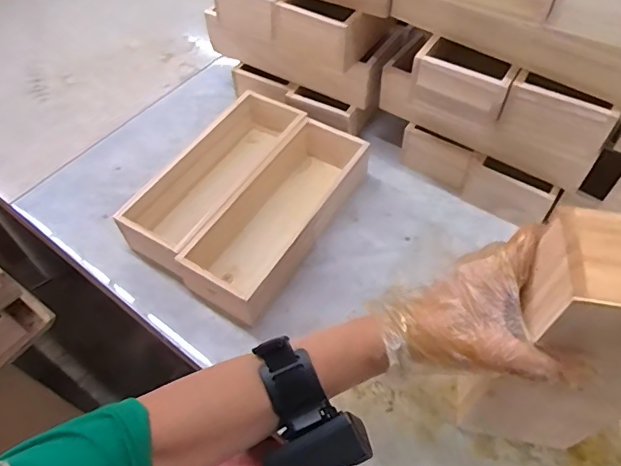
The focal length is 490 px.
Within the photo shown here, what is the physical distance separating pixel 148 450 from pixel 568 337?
0.268 metres

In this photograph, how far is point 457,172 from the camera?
660 millimetres

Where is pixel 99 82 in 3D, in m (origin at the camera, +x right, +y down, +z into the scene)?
(-0.356, -0.254, 0.820)

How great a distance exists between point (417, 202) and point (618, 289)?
1.312ft

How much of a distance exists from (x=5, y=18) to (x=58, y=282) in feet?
2.570

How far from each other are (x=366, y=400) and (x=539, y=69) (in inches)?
14.80

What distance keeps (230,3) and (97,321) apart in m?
1.045

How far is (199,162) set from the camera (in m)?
0.652

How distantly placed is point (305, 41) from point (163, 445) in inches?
19.64

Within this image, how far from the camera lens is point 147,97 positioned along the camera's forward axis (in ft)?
2.588

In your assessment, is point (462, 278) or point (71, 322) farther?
point (71, 322)

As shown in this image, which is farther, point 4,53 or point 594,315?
point 4,53

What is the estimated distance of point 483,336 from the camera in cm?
30.8

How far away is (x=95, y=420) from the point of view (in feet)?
1.009

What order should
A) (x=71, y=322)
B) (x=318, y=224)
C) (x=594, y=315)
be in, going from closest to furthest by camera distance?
1. (x=594, y=315)
2. (x=318, y=224)
3. (x=71, y=322)

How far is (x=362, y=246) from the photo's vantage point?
61.1cm

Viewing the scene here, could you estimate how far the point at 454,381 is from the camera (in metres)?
0.491

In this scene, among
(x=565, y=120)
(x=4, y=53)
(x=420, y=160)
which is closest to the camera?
(x=565, y=120)

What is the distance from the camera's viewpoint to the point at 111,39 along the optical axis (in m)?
0.876

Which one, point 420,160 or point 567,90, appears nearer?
point 567,90

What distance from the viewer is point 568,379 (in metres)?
0.294

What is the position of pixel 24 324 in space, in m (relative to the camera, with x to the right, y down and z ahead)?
(-0.491, 0.156, 0.833)

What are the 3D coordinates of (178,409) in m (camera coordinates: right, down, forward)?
(-0.088, 0.118, 0.326)
